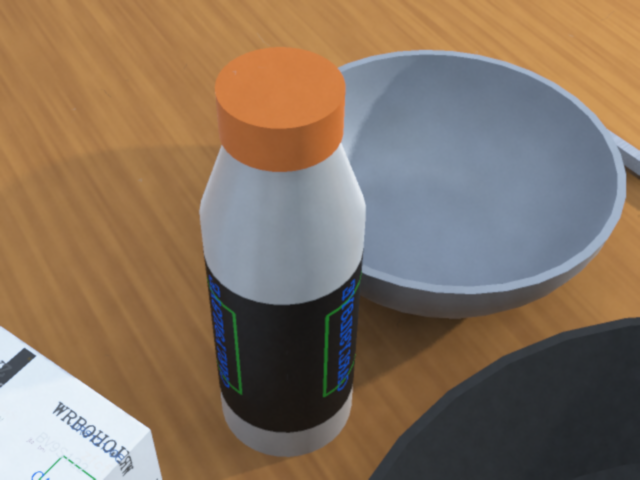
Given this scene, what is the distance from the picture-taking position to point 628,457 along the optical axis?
28.5 cm

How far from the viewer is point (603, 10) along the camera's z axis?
1.526 ft

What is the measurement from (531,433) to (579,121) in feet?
0.43

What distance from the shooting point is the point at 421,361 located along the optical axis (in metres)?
0.32

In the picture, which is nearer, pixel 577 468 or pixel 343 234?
pixel 343 234

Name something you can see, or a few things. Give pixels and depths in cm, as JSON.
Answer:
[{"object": "bottle", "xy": [283, 251], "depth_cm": 22.0}]

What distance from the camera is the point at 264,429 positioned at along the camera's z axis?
0.28 metres

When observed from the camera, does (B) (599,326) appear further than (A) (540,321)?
No

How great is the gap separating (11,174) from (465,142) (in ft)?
0.62

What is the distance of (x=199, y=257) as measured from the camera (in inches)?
13.66

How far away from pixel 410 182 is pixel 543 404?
127mm

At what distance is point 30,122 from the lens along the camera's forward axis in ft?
1.31

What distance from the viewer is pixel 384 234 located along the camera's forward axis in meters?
0.35

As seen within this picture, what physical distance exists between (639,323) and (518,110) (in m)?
0.12

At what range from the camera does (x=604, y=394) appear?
0.28m

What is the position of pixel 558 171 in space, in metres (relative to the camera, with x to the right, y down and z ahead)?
(0.093, -0.027, 0.353)

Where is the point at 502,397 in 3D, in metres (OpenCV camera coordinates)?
(0.053, 0.046, 0.263)

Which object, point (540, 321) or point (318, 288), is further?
point (540, 321)
